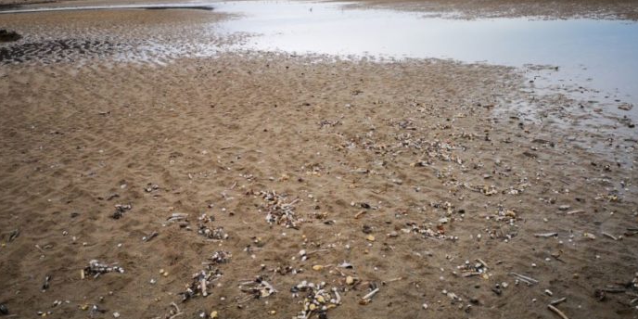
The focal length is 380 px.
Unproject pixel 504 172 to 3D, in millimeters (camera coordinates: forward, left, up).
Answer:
(7775, -3907, -284)

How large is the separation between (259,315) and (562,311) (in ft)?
12.5

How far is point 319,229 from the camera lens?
20.9 ft

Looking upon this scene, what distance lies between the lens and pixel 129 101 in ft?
44.3

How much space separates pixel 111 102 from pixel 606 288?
1446cm

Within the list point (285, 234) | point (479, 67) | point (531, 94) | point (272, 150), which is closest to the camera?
point (285, 234)

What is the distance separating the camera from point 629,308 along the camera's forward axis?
4.46m

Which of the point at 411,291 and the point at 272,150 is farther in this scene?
the point at 272,150

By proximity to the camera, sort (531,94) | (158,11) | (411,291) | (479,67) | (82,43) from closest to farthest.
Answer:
(411,291)
(531,94)
(479,67)
(82,43)
(158,11)

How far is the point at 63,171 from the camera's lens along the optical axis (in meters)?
8.65

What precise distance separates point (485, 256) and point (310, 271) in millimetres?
2620

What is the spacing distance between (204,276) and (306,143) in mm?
4956

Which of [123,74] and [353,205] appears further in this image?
[123,74]

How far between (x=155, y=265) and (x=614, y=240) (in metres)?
7.01

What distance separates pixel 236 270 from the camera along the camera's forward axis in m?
5.51

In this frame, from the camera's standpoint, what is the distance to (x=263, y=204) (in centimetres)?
713

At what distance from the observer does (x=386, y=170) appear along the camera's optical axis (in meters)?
8.20

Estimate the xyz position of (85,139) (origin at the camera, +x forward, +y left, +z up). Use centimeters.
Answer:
(1037, 621, 52)

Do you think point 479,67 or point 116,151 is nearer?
point 116,151

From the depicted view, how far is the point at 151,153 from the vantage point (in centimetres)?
945

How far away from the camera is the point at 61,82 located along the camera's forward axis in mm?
16024

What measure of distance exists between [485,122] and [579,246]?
5.45 meters

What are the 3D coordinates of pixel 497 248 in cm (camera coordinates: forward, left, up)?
(563, -274, -137)
